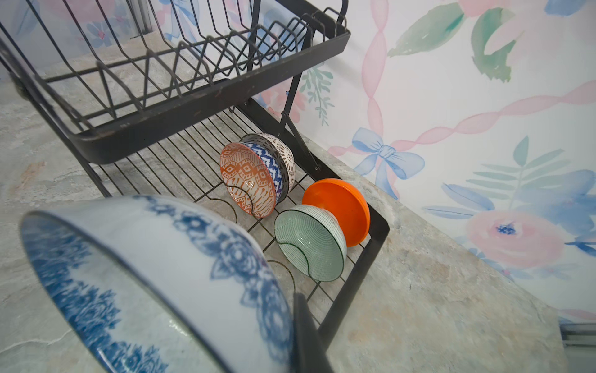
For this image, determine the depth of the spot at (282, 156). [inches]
11.5 inches
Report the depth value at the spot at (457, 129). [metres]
0.338 metres
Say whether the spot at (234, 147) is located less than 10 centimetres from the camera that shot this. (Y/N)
N
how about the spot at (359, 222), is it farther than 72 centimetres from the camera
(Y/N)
N
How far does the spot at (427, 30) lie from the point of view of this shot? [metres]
0.290 metres
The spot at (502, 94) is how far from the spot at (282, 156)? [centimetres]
31.5 centimetres
